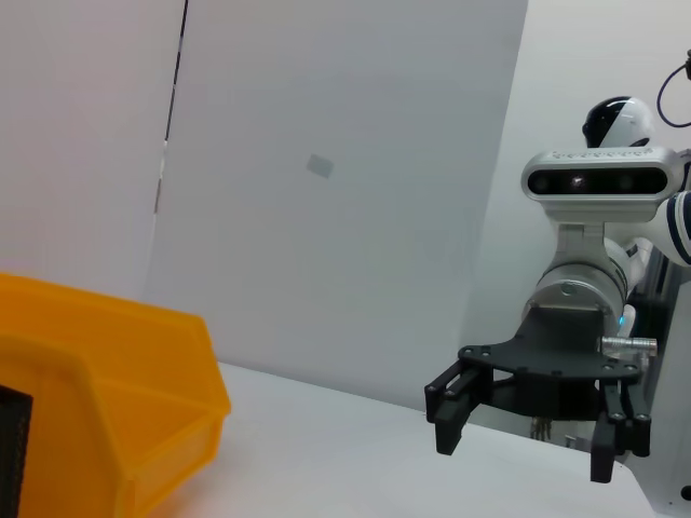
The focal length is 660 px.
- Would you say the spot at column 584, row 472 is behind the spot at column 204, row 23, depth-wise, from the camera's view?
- No.
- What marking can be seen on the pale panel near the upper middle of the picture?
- A small grey four-sided patch
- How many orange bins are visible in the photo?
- There is one orange bin visible.
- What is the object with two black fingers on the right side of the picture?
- It is a robotic arm fitted with a gripper.
